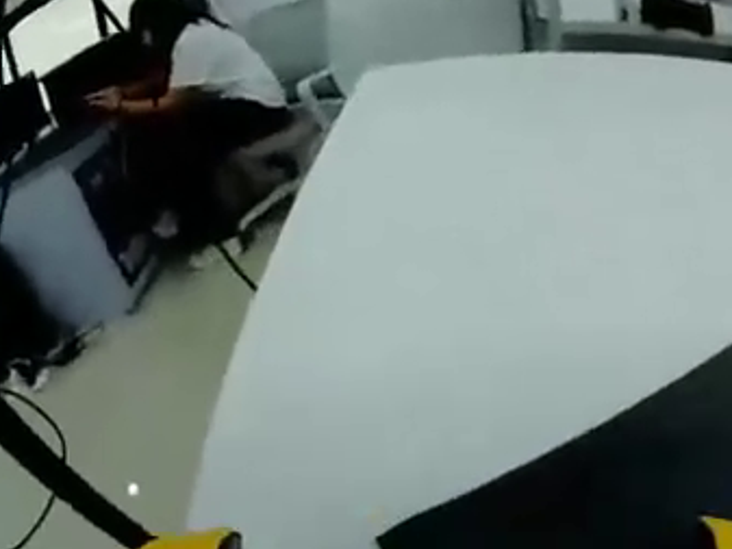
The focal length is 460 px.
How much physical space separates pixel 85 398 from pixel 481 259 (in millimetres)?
1699

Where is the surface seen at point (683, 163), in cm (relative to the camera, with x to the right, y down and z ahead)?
(27.8, -11.0, 33.7)

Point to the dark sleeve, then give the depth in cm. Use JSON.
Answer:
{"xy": [693, 458], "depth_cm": 13.7}

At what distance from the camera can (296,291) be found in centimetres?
29.4

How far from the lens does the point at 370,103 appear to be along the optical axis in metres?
0.64

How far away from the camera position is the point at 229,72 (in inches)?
62.58

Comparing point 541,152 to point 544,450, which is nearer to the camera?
point 544,450

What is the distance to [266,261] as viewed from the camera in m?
1.82

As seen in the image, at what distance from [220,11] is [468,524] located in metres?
2.30

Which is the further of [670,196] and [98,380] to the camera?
[98,380]

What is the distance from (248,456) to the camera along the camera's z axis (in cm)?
19.8

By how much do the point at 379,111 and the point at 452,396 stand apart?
0.48 meters

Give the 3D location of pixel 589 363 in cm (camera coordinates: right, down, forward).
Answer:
(10.3, 4.0, 19.3)

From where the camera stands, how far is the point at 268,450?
198 millimetres

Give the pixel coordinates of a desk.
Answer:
(55, 222)

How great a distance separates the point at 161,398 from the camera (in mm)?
1356

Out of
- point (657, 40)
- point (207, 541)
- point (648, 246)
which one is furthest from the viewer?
point (657, 40)

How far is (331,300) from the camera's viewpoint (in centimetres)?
27.7

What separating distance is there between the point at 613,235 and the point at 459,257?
0.10 m
